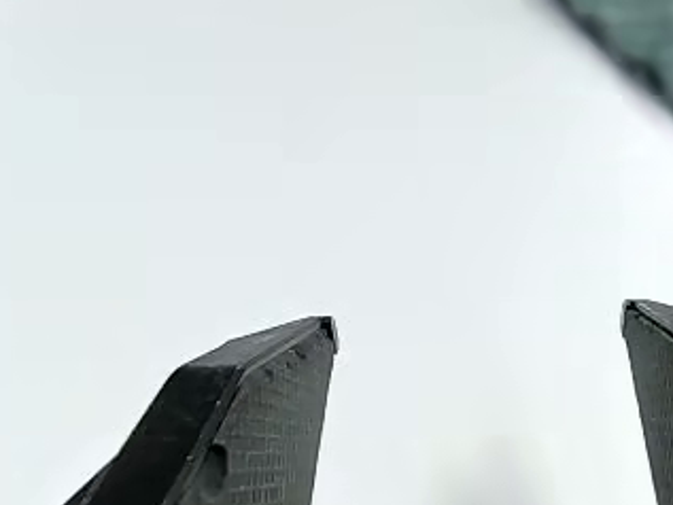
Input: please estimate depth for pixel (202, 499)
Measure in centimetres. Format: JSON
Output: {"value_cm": 6.2}
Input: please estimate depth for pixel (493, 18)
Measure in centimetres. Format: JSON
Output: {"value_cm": 31.6}
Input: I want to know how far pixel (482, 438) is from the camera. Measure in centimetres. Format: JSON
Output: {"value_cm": 15.2}
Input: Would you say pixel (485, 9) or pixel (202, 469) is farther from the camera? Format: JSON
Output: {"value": "pixel (485, 9)"}
